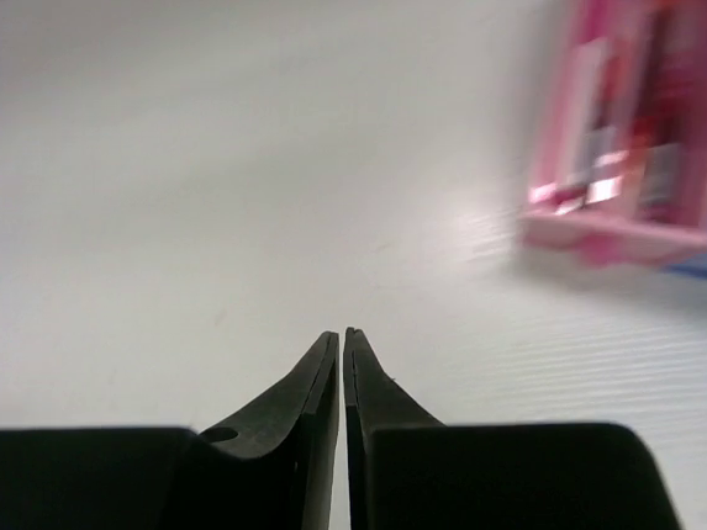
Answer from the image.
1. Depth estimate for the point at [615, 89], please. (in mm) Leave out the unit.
268
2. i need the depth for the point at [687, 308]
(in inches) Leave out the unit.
9.9
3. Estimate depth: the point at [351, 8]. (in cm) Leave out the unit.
33.2
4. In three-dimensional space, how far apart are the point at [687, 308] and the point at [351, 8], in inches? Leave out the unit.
10.9
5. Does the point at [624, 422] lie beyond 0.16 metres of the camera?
yep
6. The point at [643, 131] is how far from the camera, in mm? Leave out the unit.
262
